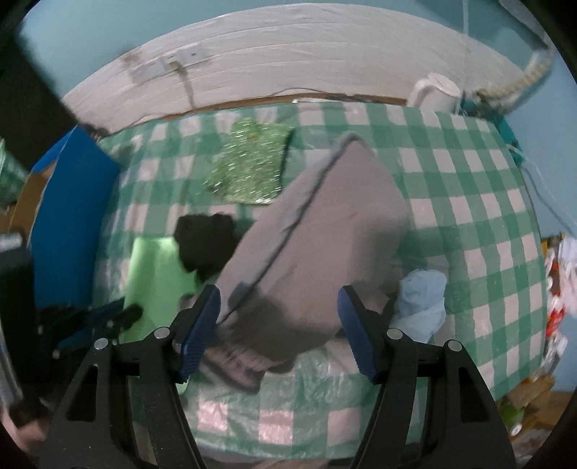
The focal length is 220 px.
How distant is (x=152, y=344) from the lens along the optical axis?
0.209 ft

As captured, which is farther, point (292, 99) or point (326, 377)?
point (292, 99)

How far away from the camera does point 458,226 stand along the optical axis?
199mm

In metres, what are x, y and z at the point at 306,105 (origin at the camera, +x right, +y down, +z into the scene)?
(0.036, -0.165, 0.251)

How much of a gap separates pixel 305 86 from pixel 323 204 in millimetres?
771

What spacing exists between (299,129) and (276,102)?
648 millimetres

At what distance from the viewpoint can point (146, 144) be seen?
0.267 meters

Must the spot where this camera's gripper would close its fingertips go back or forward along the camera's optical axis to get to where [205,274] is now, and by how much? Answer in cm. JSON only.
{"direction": "forward", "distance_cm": 6.4}

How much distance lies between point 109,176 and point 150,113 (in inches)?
30.63

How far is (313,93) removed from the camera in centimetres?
73.0

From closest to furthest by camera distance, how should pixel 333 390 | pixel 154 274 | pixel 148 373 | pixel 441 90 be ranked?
pixel 148 373 → pixel 333 390 → pixel 154 274 → pixel 441 90

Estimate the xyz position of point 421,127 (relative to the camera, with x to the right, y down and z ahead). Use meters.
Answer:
(0.194, -0.145, 0.232)

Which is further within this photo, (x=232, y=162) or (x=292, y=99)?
(x=292, y=99)

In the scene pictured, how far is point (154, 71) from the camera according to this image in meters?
0.588

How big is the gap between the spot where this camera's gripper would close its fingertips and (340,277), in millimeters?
41

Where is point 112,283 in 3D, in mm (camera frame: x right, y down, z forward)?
(-196, 59, 205)

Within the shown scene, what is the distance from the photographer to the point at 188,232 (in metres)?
0.180

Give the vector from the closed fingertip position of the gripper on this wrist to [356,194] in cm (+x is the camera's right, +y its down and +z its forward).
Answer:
(5.4, -6.4, 2.1)

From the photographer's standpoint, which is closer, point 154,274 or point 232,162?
point 154,274

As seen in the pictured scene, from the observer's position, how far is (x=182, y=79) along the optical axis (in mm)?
648

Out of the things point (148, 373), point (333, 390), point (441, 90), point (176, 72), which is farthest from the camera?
point (176, 72)

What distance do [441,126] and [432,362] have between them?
31.5cm

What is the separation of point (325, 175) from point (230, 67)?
75.6 cm

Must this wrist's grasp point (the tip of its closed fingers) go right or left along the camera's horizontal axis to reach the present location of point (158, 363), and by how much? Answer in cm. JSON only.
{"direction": "left", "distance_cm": 4.0}

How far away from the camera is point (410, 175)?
22.6 centimetres

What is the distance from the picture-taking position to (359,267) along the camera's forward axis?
0.464 ft

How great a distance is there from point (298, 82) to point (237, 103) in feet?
0.852
